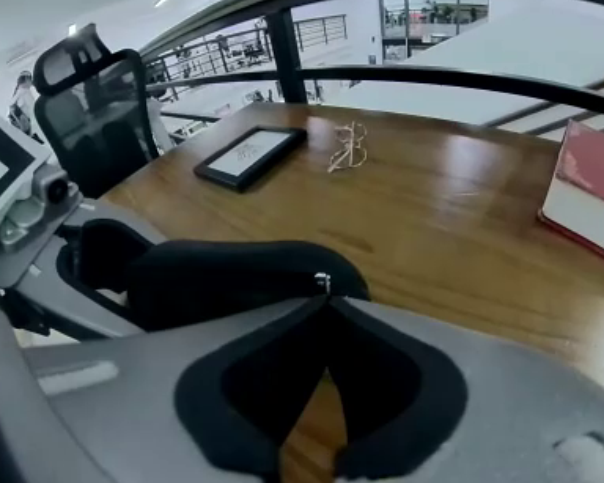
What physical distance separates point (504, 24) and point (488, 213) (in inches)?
77.46

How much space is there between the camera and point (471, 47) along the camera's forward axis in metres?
1.090

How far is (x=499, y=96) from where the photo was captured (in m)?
1.114

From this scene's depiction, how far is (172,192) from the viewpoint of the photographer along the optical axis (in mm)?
334

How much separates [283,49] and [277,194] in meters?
0.456

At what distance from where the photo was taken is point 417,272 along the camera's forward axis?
176 mm

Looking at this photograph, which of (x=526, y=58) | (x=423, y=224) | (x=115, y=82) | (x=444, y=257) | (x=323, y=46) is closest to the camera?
(x=444, y=257)

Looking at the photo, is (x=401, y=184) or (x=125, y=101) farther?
(x=125, y=101)

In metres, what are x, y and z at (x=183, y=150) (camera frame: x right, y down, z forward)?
(-0.245, -0.174, 0.436)

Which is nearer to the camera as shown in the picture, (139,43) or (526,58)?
(526,58)

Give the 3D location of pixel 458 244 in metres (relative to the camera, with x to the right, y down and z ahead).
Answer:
(0.131, 0.008, 0.179)

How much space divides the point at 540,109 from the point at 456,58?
0.702m

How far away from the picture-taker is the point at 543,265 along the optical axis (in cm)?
14.2

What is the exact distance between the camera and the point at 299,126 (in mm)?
389

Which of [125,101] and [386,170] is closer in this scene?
[386,170]

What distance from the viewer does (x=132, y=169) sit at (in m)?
0.786

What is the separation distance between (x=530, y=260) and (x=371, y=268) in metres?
0.135

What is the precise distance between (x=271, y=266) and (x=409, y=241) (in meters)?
0.126

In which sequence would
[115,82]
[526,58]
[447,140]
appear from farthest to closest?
1. [526,58]
2. [115,82]
3. [447,140]

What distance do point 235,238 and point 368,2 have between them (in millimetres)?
6327

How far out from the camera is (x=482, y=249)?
16.9cm

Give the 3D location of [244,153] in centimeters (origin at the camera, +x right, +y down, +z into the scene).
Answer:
(-8.9, -12.9, 33.8)

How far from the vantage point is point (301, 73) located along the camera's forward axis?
49.8cm
